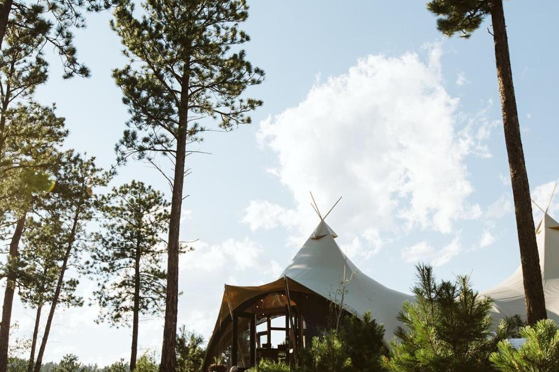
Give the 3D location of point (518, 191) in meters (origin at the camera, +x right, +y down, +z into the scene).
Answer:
(3.70, 0.09, 7.02)

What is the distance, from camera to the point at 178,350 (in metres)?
16.0

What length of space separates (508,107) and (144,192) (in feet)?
55.0

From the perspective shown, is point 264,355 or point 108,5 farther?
point 264,355

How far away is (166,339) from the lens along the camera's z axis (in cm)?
1056

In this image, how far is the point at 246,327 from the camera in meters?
15.3

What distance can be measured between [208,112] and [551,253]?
41.7 ft

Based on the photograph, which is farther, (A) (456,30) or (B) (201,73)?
(B) (201,73)

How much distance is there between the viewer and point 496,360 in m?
2.33

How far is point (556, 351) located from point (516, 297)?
14893mm

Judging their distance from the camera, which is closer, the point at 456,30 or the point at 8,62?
the point at 456,30

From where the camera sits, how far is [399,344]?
339 cm

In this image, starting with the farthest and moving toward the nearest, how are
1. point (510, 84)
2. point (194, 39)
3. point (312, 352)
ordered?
point (194, 39)
point (510, 84)
point (312, 352)

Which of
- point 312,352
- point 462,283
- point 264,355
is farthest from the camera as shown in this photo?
point 264,355

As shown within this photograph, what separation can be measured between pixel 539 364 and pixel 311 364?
4.05m

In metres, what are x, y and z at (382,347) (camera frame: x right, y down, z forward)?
(1.57, 2.44, 6.85)

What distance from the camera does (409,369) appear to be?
3.12 m

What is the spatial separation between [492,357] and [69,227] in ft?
58.7

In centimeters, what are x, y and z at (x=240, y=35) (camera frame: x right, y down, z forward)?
(-105, -411, 1254)

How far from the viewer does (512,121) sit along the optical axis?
7383mm

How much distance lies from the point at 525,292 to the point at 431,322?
4.24m

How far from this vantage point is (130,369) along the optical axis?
18712 millimetres

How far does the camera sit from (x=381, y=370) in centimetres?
624
